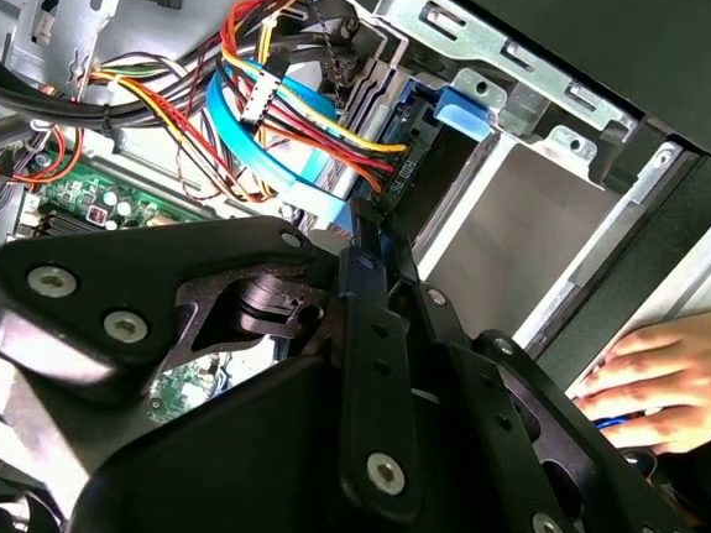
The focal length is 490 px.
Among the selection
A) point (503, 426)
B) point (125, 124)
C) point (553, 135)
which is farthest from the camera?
point (125, 124)

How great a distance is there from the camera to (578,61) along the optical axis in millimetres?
129

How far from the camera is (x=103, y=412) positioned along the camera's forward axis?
0.068 m

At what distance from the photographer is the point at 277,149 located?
0.925 feet

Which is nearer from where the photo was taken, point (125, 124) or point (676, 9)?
point (676, 9)

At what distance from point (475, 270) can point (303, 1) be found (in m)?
0.158

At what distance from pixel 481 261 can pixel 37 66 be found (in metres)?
0.238

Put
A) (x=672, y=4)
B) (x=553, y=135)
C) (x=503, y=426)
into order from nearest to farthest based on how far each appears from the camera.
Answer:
1. (x=503, y=426)
2. (x=672, y=4)
3. (x=553, y=135)

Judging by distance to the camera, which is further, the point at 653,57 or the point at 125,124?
the point at 125,124

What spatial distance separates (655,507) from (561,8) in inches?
4.47

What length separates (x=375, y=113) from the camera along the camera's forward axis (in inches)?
6.32

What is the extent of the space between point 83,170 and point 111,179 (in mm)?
16

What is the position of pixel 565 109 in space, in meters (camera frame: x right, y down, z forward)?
(0.059, -0.044, 0.139)

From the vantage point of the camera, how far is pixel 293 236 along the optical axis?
117 millimetres

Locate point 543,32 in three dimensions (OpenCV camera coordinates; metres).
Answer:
(0.048, -0.060, 0.126)

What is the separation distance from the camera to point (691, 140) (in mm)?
141

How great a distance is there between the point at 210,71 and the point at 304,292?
0.157m

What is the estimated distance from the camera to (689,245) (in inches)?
6.09

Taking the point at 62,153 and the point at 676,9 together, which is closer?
the point at 676,9

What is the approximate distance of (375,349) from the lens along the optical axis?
87 mm

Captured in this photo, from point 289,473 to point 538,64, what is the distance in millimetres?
121

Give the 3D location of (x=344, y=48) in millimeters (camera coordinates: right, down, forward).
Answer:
(-5, -104, 233)

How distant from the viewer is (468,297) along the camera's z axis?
0.264m
